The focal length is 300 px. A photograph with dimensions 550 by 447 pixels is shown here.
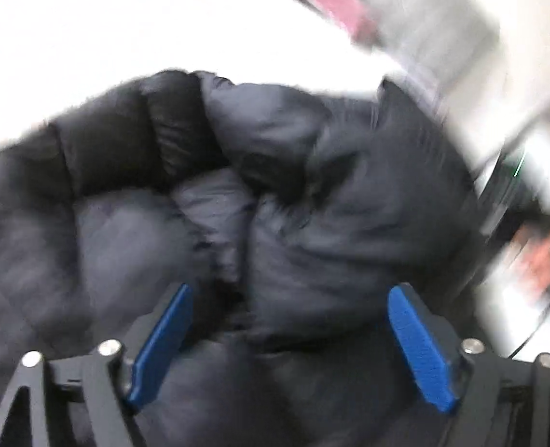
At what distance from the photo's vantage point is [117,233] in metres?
0.182

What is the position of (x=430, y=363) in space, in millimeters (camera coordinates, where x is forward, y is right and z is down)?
(71, 45, 42)

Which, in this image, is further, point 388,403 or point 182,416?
point 388,403

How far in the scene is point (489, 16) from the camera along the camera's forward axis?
983 mm

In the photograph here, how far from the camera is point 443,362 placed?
65 mm

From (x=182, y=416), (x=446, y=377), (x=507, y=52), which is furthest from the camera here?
(x=507, y=52)

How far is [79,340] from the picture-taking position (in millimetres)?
132

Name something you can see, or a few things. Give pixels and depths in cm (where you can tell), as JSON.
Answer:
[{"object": "black puffer jacket", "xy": [213, 219], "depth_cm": 22.3}, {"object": "white bed", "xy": [60, 27]}]

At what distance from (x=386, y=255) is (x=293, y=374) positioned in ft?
0.346

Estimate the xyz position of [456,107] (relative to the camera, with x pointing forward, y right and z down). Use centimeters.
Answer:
(144.6, 109.1, -70.0)

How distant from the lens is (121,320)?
151 mm

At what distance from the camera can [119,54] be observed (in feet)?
1.090

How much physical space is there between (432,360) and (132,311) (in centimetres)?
15.6

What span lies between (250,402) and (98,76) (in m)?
0.390

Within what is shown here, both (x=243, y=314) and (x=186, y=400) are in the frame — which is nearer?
(x=186, y=400)

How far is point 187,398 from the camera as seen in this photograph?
14.2 cm

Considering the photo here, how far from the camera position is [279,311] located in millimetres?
196

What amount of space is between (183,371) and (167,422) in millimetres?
34
